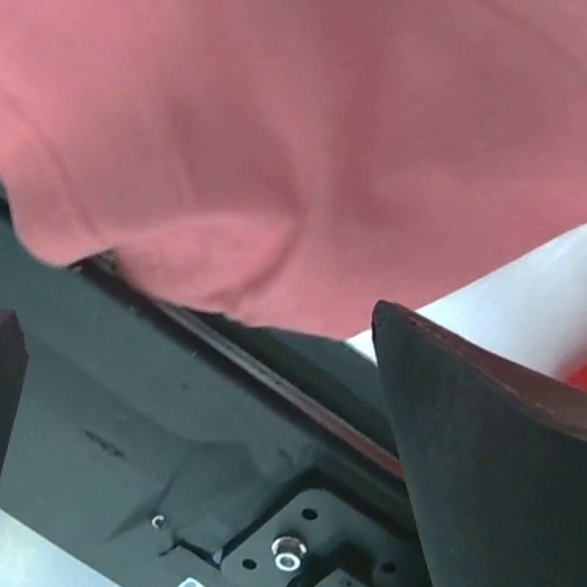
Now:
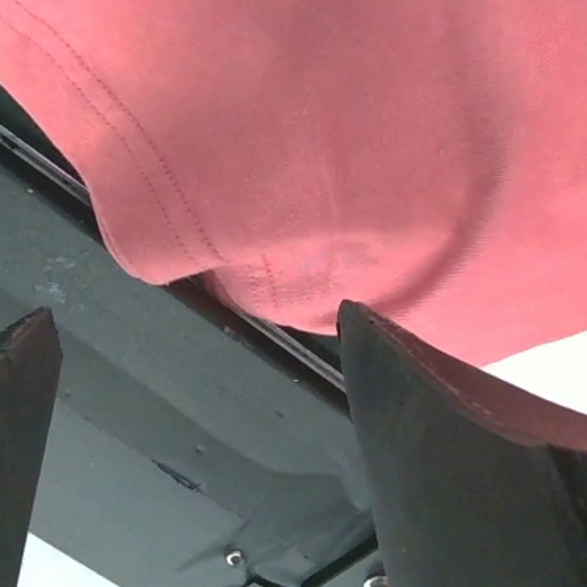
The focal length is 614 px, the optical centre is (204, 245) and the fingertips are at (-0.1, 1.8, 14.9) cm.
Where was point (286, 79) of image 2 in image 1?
[147, 93]
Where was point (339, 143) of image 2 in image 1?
[190, 144]
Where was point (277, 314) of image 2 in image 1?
[172, 294]
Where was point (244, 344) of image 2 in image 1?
[147, 322]
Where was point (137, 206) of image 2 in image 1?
[40, 201]
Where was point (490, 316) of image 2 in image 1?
[341, 289]
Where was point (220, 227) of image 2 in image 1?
[101, 216]
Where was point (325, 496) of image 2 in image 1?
[234, 463]
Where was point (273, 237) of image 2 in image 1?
[143, 223]
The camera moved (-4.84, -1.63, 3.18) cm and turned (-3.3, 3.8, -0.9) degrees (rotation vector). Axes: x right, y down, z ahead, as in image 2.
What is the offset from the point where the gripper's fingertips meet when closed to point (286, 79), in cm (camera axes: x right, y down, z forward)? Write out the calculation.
Same point in image 1: (147, 93)
Lens distortion: small
With the camera's turn undone = (147, 93) rotated by (3.3, -3.8, 0.9) degrees = (107, 52)
Parallax in x = 107 - 286 = -179 px
Pixels from centre = 107 - 204 = -97 px
Depth = (focal length · move right - pixels from centre · move ahead) / parallax = (614 · (-4.84) - (-97) · 3.18) / (-179) = (-2971.76 - (-308.46)) / (-179) = -2663.3 / (-179) = 14.9 cm
Right of the camera = (x - centre x) · depth / focal length = (286 - 204) · 14.9 / 614 = 2.0 cm
Down from the camera = (y - centre y) · depth / focal length = (79 - 245) · 14.9 / 614 = -4.0 cm
Offset = (right, down, depth) - fingertips = (2.0, -4.0, 14.9) - (-0.1, 1.8, 14.9) = (2.1, -5.8, 0.0) cm
If I closed now, would that point be between the fingertips? no
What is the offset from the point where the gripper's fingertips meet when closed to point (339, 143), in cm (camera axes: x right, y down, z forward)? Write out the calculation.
Same point in image 1: (190, 144)
Lens distortion: small
With the camera's turn undone = (190, 144) rotated by (3.3, -3.8, 0.9) degrees = (151, 106)
Parallax in x = 151 - 339 = -188 px
Pixels from centre = 151 - 204 = -53 px
Depth = (focal length · move right - pixels from centre · move ahead) / parallax = (614 · (-4.84) - (-53) · 3.18) / (-188) = (-2971.76 - (-168.54)) / (-188) = -2803.22 / (-188) = 14.9 cm
Right of the camera = (x - centre x) · depth / focal length = (339 - 204) · 14.9 / 614 = 3.3 cm
Down from the camera = (y - centre y) · depth / focal length = (143 - 245) · 14.9 / 614 = -2.5 cm
Offset = (right, down, depth) - fingertips = (3.3, -2.5, 14.9) - (-0.1, 1.8, 14.9) = (3.4, -4.3, 0.0) cm
If I closed now, would that point be between the fingertips? no
